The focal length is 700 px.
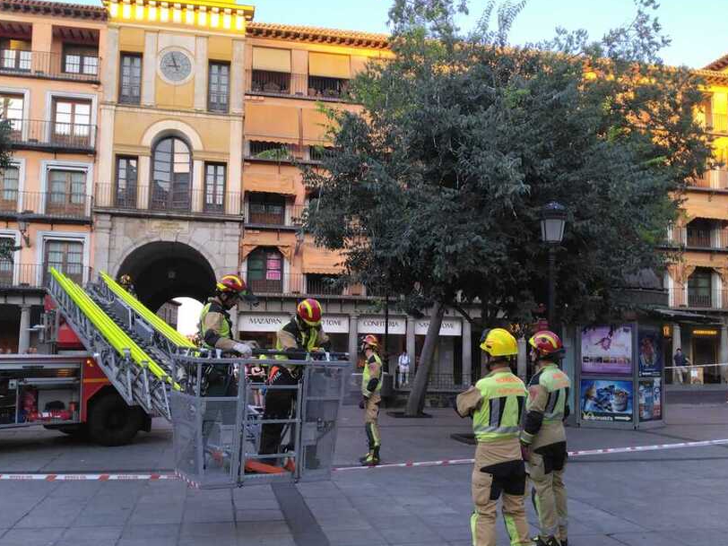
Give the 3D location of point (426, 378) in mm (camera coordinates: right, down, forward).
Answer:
(1592, 2706, 17813)

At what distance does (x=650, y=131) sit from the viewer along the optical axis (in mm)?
19693

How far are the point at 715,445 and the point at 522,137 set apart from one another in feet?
22.0

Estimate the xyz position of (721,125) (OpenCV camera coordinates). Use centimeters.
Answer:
(1975, -817, 3900)

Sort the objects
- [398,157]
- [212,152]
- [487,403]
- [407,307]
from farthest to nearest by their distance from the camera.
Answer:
[212,152], [407,307], [398,157], [487,403]

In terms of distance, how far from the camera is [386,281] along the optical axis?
42.6 ft

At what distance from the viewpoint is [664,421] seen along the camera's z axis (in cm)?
1608

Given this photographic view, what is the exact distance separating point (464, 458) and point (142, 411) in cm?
543

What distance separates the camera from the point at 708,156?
20.7 m

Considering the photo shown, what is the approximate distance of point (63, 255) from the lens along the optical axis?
101ft

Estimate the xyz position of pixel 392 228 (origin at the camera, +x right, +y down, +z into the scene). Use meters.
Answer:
(0.47, -0.75, 11.78)

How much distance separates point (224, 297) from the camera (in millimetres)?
6739

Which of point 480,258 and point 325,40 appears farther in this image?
point 325,40

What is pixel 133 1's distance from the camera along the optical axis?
31.5m

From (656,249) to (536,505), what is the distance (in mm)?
11316

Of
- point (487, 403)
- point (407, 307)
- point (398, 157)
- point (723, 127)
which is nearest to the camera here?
point (487, 403)

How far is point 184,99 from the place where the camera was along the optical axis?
104ft

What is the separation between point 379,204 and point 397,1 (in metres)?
5.93

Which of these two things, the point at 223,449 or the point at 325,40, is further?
the point at 325,40

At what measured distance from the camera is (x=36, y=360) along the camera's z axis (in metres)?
10.9

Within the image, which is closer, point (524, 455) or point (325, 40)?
point (524, 455)

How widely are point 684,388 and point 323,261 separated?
1635 cm

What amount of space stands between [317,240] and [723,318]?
31.4 metres
